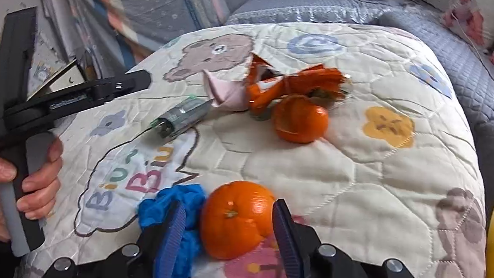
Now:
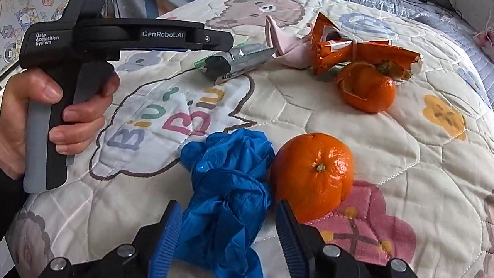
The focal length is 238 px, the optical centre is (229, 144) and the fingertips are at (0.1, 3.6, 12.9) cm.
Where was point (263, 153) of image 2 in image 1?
[194, 204]
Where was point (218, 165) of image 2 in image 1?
[159, 219]
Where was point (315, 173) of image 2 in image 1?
[228, 220]
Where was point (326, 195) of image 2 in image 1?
[241, 236]
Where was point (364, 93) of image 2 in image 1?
[295, 126]
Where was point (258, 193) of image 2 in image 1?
[185, 240]
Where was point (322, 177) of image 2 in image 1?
[234, 222]
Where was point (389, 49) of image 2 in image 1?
[316, 76]
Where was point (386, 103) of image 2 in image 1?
[320, 130]
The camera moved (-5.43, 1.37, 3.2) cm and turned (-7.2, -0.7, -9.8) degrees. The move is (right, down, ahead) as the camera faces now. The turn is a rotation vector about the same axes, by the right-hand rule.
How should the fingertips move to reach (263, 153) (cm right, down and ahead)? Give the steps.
Match in image 1: (194, 204)
Lens distortion: small
With the camera's turn undone = (194, 204) rotated by (7.2, 0.7, 9.8) degrees = (191, 167)
Shift in x = 191 - 263 = -72 px
Pixels from centre = 191 - 229 = -38 px
Depth = (focal length * move right - pixels from centre * move ahead) / shift = (238 * (-5.43) - (-38) * 3.2) / (-72) = (-1292.34 - (-121.6)) / (-72) = -1170.74 / (-72) = 16.3 cm
Right of the camera = (x - centre x) * depth / focal length = (263 - 229) * 16.3 / 238 = 2.3 cm
Down from the camera = (y - centre y) * depth / focal length = (153 - 144) * 16.3 / 238 = 0.6 cm
From the fingertips = (right, down, depth) - fingertips = (2.3, 0.6, 16.3) - (0.1, 3.6, 12.9) = (2.2, -3.0, 3.4) cm
Between the fingers? no
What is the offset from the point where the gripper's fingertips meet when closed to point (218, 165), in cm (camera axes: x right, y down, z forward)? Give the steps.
Match in image 1: (159, 219)
Lens distortion: too large to triangulate
Estimated depth: about 14.8 cm
Right of the camera = (x - centre x) * depth / focal length = (218 - 229) * 14.8 / 238 = -0.7 cm
Down from the camera = (y - centre y) * depth / focal length = (165 - 144) * 14.8 / 238 = 1.3 cm
From the fingertips = (right, down, depth) - fingertips = (-0.7, 1.3, 14.8) - (0.1, 3.6, 12.9) = (-0.8, -2.3, 1.9) cm
Between the fingers? no
